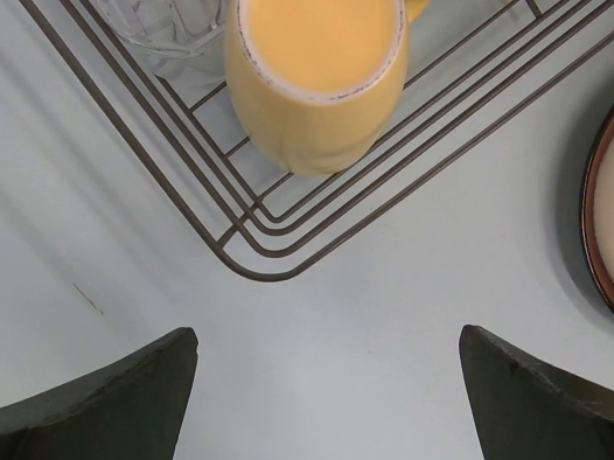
Considering the dish rack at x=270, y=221 and the mug at x=344, y=131, the one nearest the gripper tips turns out to be the mug.
